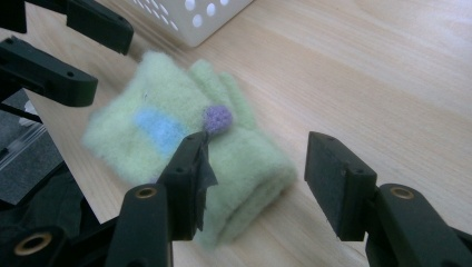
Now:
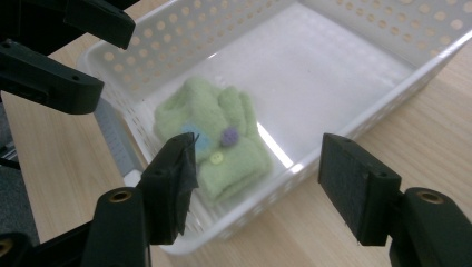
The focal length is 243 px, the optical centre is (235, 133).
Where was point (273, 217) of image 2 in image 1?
[243, 20]
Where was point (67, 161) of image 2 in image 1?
[48, 40]
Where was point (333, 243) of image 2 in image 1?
[300, 20]
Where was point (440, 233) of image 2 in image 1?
on the gripper
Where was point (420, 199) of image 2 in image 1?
on the gripper
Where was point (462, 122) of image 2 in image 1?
out of view
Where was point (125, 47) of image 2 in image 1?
moved
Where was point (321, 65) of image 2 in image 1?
out of view
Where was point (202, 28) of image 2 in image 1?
out of view
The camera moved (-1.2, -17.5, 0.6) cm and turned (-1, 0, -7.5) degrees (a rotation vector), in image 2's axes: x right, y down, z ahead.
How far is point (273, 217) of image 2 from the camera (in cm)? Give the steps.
Same point in image 1: (243, 20)
Lens distortion: small
Corrected for the turn = (243, 20) rotated by (1, 0, 7.5) degrees = (258, 17)
Parallax in y = 17 − 217 = -200 px
Pixels from centre = 17 − 133 = -116 px
Depth = (focal length × move down − pixels from centre × move ahead) / parallax = (243 × (-17.5) − (-116) × 0.6) / (-200) = (-4252.5 − (-69.6)) / (-200) = -4182.9 / (-200) = 20.9 cm
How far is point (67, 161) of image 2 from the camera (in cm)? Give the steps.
Same point in image 1: (48, 40)
Lens distortion: small
Corrected for the turn = (48, 40) rotated by (1, 0, 7.5) degrees = (61, 11)
Parallax in y = 11 − 161 = -150 px
Pixels from centre = 11 − 133 = -122 px
Depth = (focal length × move down − pixels from centre × move ahead) / parallax = (243 × (-17.5) − (-122) × 0.6) / (-150) = (-4252.5 − (-73.2)) / (-150) = -4179.3 / (-150) = 27.9 cm
